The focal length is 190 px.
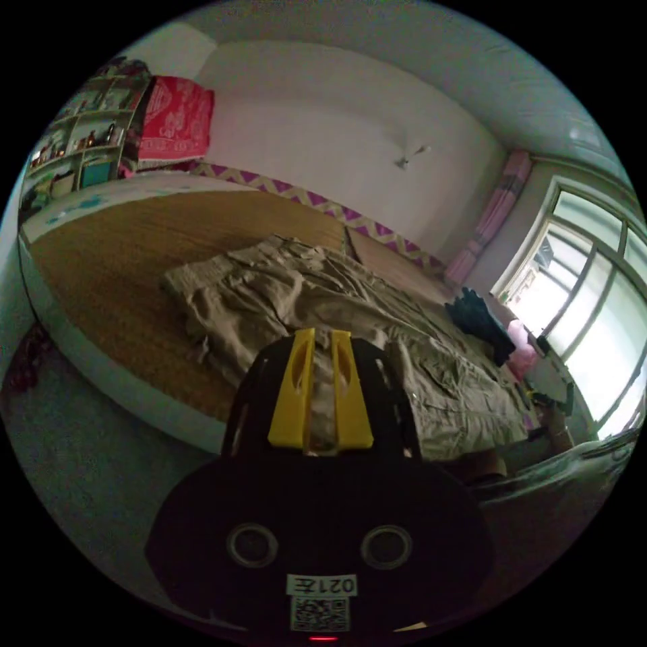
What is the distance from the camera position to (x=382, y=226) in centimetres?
247.9

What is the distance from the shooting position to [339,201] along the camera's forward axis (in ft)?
7.38

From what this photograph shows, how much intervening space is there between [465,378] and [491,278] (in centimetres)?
252.9

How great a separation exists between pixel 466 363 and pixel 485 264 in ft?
8.75

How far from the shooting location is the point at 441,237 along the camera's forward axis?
254.2cm

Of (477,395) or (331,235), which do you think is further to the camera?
(331,235)

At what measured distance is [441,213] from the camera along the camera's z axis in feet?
7.53

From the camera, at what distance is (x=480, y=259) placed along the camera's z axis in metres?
2.25

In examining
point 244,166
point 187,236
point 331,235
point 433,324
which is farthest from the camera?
point 244,166

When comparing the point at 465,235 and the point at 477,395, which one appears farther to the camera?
the point at 465,235

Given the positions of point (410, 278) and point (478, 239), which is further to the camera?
point (478, 239)

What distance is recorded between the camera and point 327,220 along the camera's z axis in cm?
180.0

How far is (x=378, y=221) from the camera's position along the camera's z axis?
7.986 ft

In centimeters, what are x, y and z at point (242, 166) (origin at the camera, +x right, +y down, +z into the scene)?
(-114.9, -217.3, 183.9)

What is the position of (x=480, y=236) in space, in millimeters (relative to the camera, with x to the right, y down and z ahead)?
(2298, -1386, 2099)

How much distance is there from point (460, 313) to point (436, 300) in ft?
1.01

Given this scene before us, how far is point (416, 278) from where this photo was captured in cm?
170.2

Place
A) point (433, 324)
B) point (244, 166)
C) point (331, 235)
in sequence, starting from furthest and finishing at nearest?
point (244, 166)
point (331, 235)
point (433, 324)

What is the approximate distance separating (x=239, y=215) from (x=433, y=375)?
1112 mm

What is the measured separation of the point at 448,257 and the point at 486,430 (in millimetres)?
3163

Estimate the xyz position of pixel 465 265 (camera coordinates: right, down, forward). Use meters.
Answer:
(2.133, -0.994, 2.401)

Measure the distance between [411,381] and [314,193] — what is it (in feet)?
8.63

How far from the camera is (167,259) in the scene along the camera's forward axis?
37.6cm
